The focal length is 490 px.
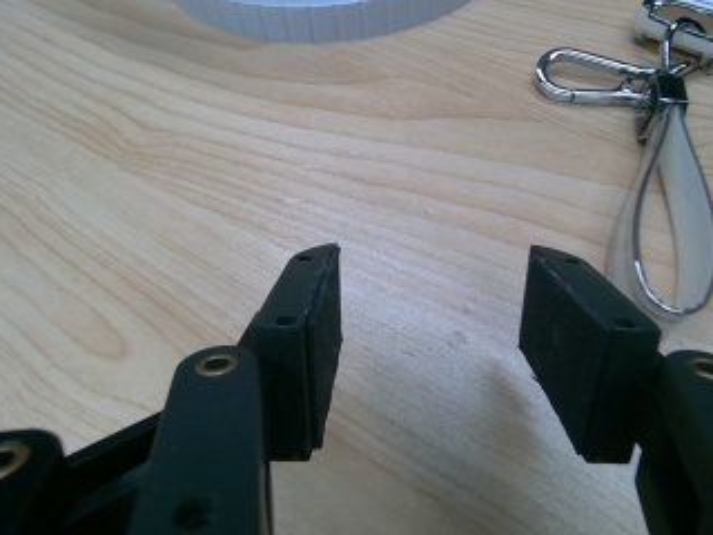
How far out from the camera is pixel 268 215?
15.2 centimetres

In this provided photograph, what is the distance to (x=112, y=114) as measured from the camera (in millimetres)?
186

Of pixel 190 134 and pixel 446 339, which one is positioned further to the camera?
pixel 190 134

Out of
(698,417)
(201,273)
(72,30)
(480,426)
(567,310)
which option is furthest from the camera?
(72,30)

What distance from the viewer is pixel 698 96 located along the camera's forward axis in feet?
0.532

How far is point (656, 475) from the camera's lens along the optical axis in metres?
0.063

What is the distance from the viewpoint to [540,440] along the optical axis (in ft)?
0.355

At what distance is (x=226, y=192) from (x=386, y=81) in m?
0.074

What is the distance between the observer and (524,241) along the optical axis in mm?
137

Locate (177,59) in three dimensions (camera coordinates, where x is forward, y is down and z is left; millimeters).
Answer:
(201, -84, 72)

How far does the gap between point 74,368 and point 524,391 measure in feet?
0.377

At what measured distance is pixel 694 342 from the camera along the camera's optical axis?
0.380 ft

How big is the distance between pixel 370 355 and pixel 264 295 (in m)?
0.035

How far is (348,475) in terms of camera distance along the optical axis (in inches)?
4.30

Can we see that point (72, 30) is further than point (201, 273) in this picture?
Yes

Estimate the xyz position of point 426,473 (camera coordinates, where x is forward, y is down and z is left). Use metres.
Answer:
(0.107, 0.046, -0.016)

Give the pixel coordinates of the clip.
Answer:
(593, 79)

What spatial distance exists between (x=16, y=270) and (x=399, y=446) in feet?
0.406
